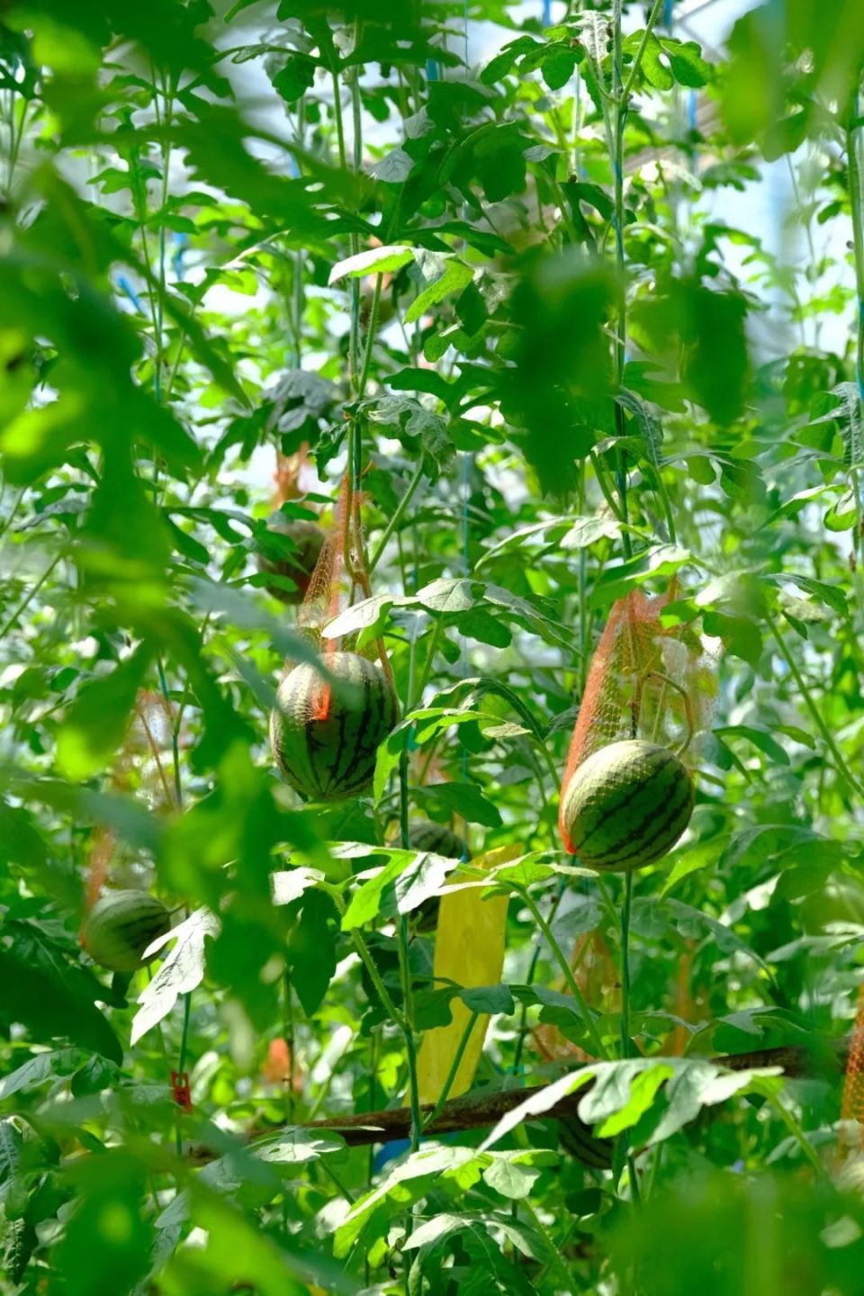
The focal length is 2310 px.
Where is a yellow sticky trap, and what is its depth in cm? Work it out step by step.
Position in the image: (468, 971)
Endpoints: (436, 1101), (489, 851)
Apparent size = sqrt((489 - 436)**2 + (1101 - 851)**2) = 256 px
Physical size ~ 29.8 cm
Distance from the camera = focal length * physical size / apparent size = 2310 * 29.8 / 256 = 268.9 cm
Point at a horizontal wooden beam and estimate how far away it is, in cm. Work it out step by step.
Position in the image: (568, 1107)
Endpoints: (262, 1133), (848, 1050)
Apparent size = sqrt((848 - 262)**2 + (1133 - 1050)**2) = 592 px
Physical size ~ 69.4 cm
Distance from the camera = focal length * physical size / apparent size = 2310 * 69.4 / 592 = 270.8 cm
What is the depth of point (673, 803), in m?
2.46
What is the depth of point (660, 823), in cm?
246.0
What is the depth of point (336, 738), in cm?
261.0
